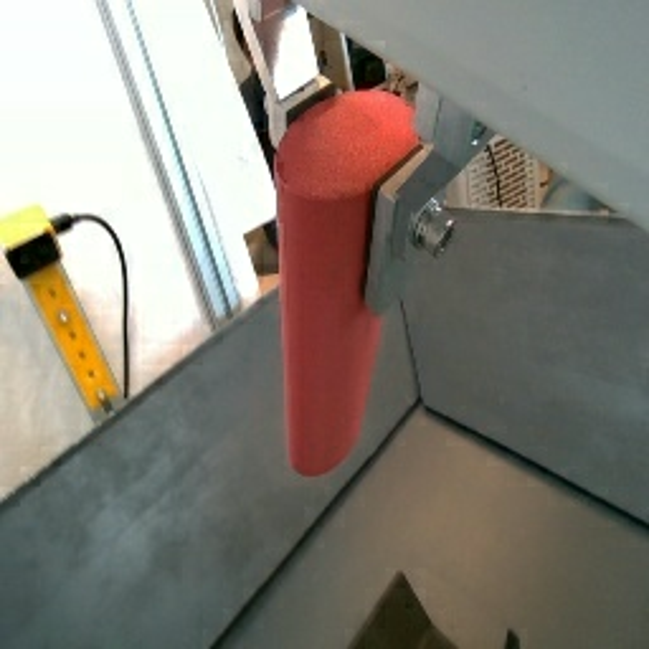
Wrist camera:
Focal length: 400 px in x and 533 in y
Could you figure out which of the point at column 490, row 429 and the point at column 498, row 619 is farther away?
point at column 490, row 429
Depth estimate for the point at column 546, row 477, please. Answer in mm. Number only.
403
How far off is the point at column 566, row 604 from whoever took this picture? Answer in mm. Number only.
321
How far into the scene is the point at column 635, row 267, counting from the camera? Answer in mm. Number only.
380
